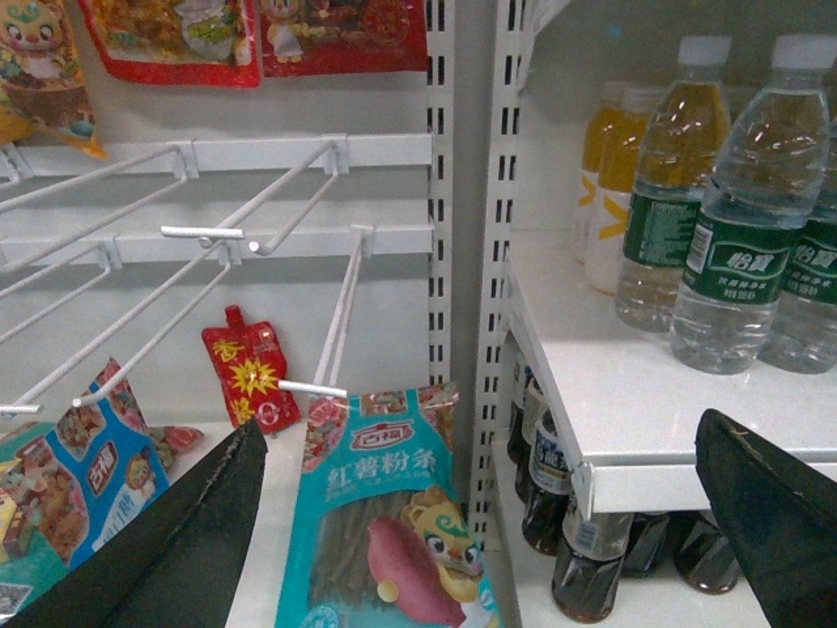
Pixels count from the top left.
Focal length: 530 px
The distance from the camera to the snack bag comes out to 50.5 cm.
I need to move sideways to line up with the snack bag, and the move is 5.2 cm to the left.
Measured in the wrist cam image, the snack bag's vertical distance from the end effector's aim line is 34.8 cm down.
